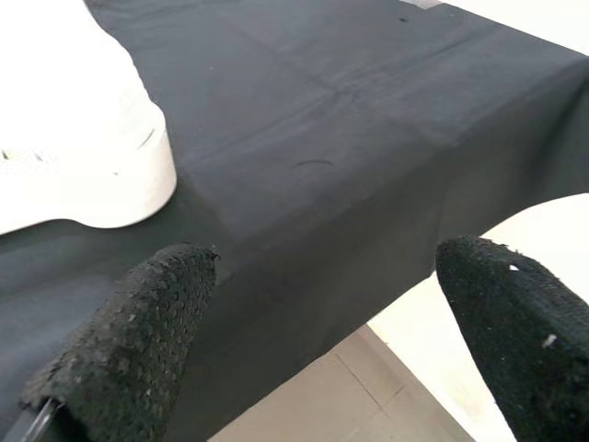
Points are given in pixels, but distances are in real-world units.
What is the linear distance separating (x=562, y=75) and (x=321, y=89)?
0.771 feet

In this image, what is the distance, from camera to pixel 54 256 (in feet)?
0.707

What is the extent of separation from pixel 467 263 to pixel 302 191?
0.177 meters

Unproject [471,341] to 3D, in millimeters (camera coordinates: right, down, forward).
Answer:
(39, 27, 85)

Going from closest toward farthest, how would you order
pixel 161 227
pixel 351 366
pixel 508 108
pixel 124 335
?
pixel 124 335, pixel 161 227, pixel 508 108, pixel 351 366

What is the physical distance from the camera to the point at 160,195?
238 mm

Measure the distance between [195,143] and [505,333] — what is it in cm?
25.9

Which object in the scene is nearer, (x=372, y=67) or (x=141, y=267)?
(x=141, y=267)

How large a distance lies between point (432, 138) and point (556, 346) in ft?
0.859

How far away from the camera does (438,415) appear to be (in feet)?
2.528

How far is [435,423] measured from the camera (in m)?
0.764

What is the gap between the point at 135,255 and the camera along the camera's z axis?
21.8cm

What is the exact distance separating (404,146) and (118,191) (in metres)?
0.205

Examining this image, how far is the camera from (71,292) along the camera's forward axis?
7.92 inches

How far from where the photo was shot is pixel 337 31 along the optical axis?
0.410 metres

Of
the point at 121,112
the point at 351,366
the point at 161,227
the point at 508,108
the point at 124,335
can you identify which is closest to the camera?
the point at 124,335

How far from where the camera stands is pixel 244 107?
0.318 meters

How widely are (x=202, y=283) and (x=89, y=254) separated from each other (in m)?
0.159

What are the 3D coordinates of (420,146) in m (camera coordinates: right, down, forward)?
(0.096, -0.058, 0.293)

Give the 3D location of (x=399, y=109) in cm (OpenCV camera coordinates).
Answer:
(8.7, -9.5, 31.8)

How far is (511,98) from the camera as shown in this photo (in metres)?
0.337

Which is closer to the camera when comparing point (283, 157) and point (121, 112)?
point (121, 112)

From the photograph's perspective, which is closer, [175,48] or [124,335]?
[124,335]
